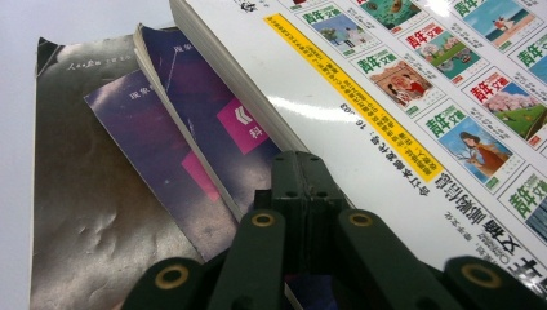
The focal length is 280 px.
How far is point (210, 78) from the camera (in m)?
0.136
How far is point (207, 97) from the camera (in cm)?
13.0
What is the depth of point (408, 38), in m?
0.131
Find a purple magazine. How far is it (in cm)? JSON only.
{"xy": [128, 107], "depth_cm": 13.6}
